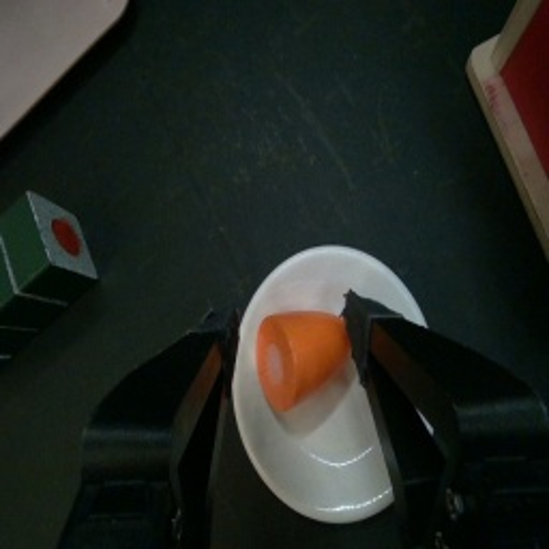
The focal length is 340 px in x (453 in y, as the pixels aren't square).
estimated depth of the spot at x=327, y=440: 157 millimetres
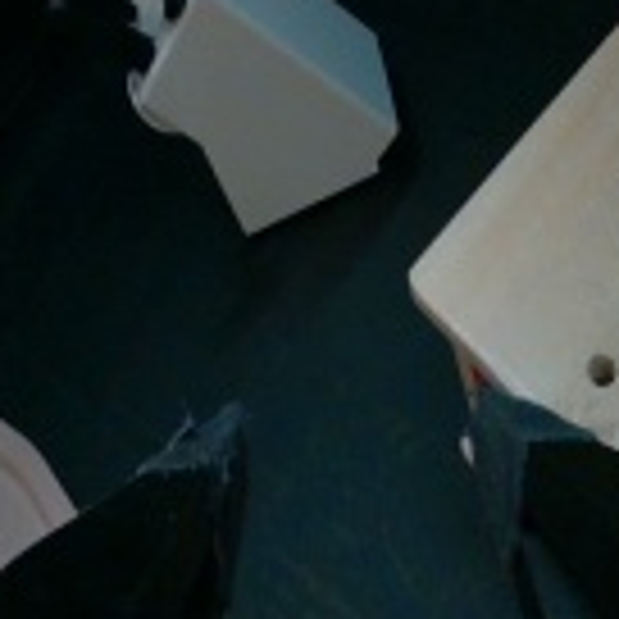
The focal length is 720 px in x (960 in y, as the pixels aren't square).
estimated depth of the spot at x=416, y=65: 467 millimetres
